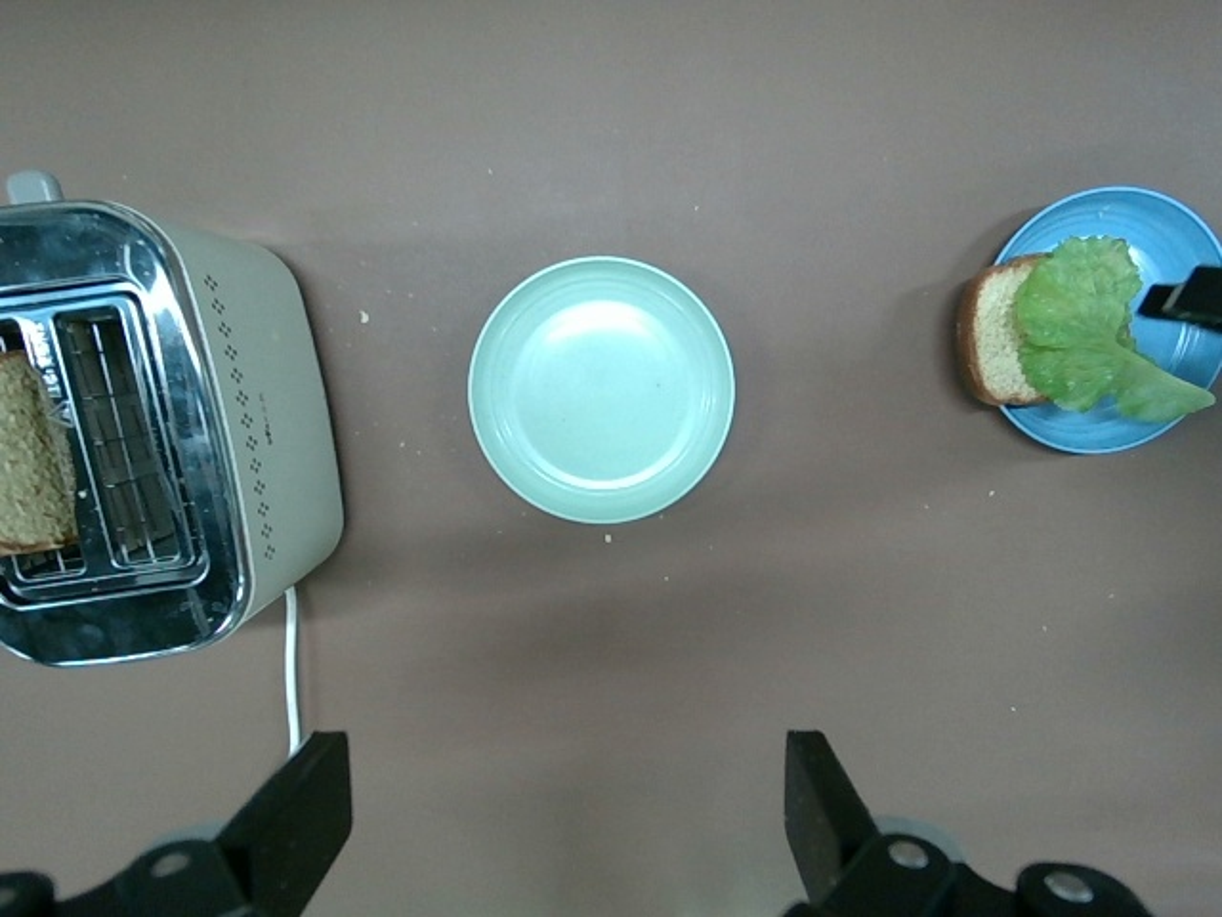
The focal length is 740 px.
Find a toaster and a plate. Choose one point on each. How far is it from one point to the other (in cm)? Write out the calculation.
Toaster: at (163, 333), depth: about 38.3 cm
Plate: at (600, 383), depth: about 56.9 cm
Offset across the image: about 22.5 cm
Depth offset = 56.9 - 38.3 = 18.6 cm
Total distance = sqrt(offset across the image^2 + depth offset^2) = sqrt(22.5^2 + 18.6^2) = 29.2 cm
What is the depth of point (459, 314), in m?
0.564
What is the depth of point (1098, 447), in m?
0.573
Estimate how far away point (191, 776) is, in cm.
61.9
